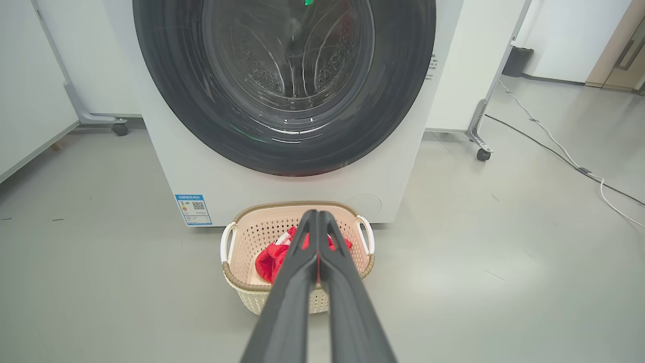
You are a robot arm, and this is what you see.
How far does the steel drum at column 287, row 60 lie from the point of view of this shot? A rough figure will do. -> The steel drum at column 287, row 60 sits about 48 cm away.
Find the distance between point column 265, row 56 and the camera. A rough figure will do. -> About 47 cm.
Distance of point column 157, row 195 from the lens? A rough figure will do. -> The camera is 80 cm from point column 157, row 195.
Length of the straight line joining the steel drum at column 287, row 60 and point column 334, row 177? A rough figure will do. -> 27 cm or so.
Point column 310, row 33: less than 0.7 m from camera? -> yep
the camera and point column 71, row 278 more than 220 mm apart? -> yep
